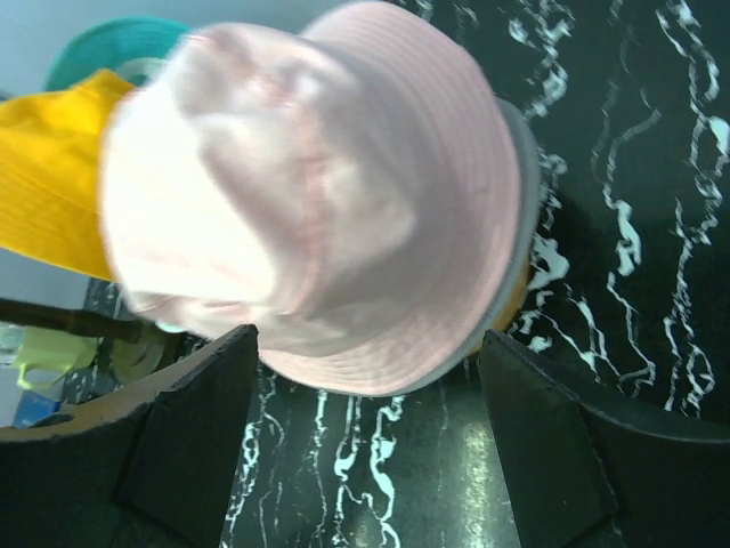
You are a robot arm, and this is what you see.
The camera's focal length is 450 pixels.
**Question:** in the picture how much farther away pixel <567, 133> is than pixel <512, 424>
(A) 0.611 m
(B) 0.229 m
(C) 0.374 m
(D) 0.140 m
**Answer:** B

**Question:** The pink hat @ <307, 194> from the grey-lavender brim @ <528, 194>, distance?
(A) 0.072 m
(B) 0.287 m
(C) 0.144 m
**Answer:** C

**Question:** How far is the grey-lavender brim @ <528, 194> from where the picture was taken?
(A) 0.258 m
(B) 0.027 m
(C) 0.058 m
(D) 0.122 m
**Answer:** A

